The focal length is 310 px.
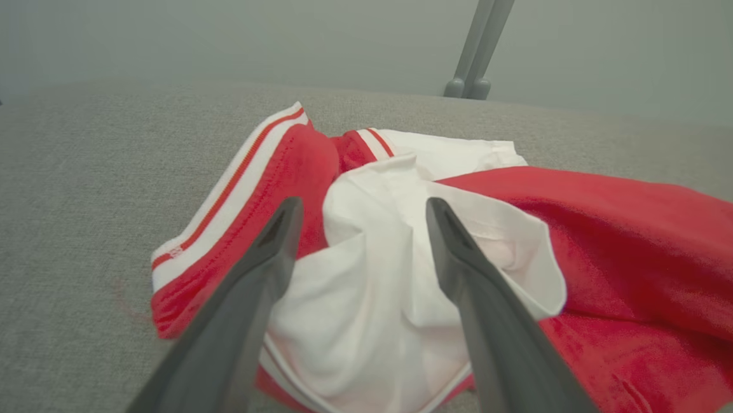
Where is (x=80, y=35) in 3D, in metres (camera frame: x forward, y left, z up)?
(0.447, 0.462, 0.276)

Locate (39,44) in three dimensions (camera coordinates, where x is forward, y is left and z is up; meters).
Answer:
(0.442, 0.535, 0.263)

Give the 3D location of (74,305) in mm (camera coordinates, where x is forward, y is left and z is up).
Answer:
(140, 140, -48)

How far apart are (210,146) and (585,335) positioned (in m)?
0.264

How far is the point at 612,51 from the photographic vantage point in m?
0.615

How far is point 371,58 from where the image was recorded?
55.3 cm

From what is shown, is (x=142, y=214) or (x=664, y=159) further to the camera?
(x=664, y=159)

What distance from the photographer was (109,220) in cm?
16.9

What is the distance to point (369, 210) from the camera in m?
0.125

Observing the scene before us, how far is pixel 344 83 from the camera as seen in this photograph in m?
0.581

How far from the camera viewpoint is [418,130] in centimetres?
27.4

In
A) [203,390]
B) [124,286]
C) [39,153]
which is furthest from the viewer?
[39,153]

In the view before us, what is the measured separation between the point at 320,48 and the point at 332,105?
0.312 meters

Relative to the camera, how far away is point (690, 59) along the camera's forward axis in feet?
2.129

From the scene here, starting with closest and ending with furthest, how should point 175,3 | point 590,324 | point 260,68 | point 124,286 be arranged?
point 124,286 < point 590,324 < point 175,3 < point 260,68

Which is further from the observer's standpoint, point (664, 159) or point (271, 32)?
point (271, 32)

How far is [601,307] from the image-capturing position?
0.170m

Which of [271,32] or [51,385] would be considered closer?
[51,385]

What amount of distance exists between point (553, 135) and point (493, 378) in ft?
0.981

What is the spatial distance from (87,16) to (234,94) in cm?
40.2

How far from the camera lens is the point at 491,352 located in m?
0.067

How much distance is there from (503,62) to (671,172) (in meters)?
0.408

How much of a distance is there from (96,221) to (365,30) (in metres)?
0.494
